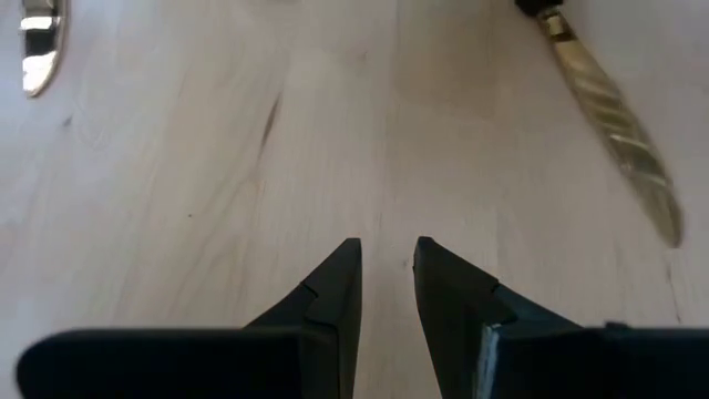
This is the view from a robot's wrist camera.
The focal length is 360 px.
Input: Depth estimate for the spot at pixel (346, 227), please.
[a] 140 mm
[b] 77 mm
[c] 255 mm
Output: [a]
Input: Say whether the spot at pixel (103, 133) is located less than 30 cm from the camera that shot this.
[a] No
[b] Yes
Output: [b]
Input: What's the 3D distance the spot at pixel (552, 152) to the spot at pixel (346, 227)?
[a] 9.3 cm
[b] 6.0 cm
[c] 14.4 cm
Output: [a]
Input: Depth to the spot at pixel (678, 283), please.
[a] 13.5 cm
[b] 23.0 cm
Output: [a]
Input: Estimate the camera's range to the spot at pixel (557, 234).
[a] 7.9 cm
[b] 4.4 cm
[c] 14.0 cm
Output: [c]
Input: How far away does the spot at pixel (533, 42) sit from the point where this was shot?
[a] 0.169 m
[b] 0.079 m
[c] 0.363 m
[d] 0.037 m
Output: [a]
